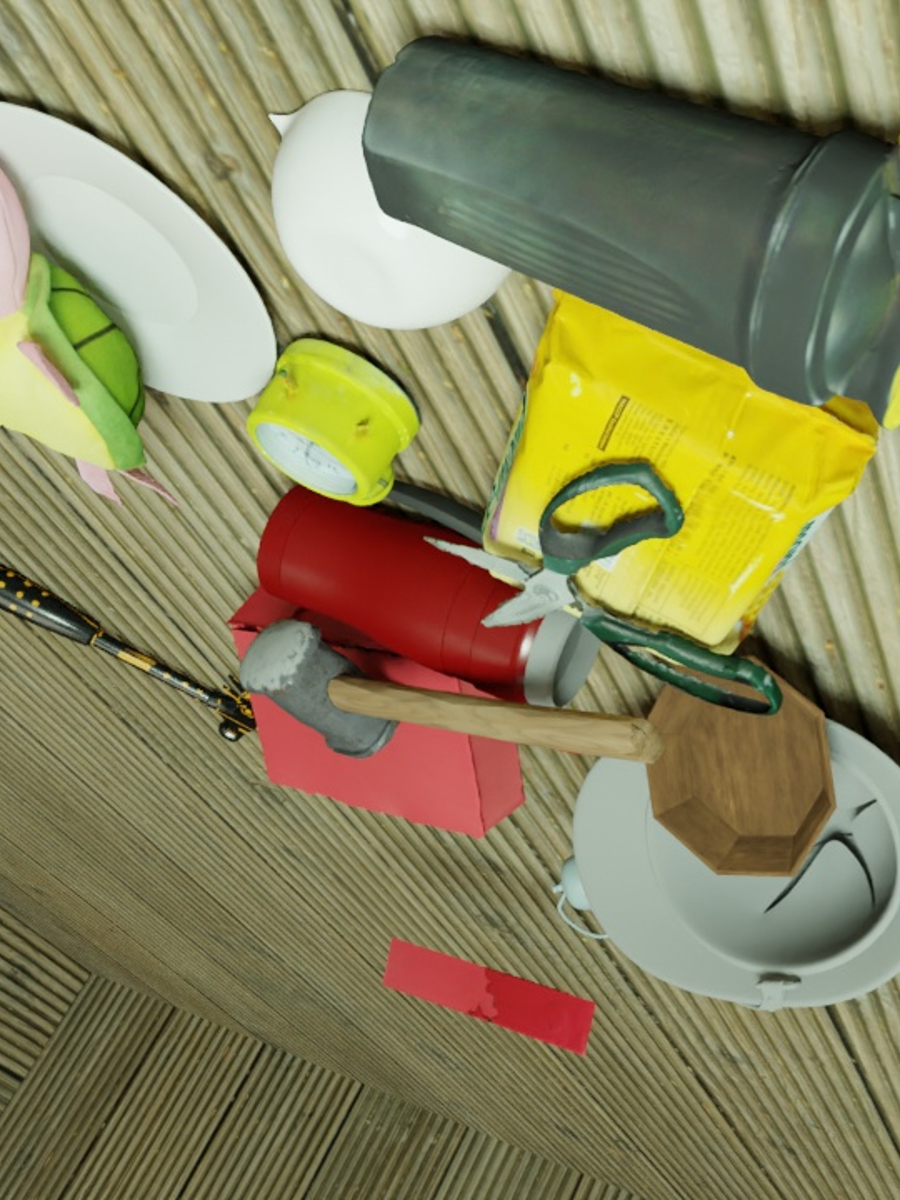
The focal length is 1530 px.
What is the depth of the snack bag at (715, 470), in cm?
73.6
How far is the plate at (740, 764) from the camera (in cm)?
86.2
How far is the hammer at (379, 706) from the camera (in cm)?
87.0
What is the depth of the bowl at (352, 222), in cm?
67.4
